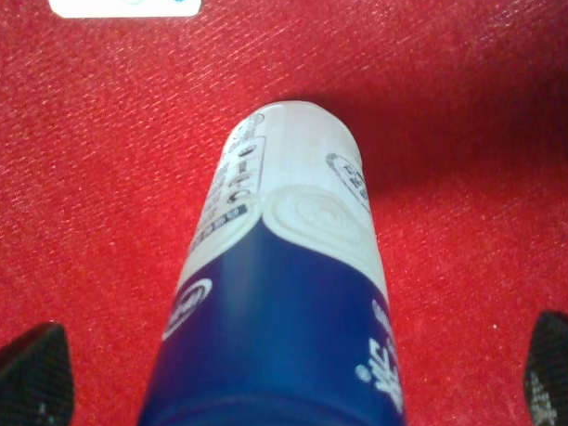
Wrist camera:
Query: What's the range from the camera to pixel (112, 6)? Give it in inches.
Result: 7.5 inches
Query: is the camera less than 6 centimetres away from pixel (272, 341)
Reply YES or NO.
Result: NO
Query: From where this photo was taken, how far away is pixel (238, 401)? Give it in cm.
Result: 8.1 centimetres
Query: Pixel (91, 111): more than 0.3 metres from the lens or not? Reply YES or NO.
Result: NO
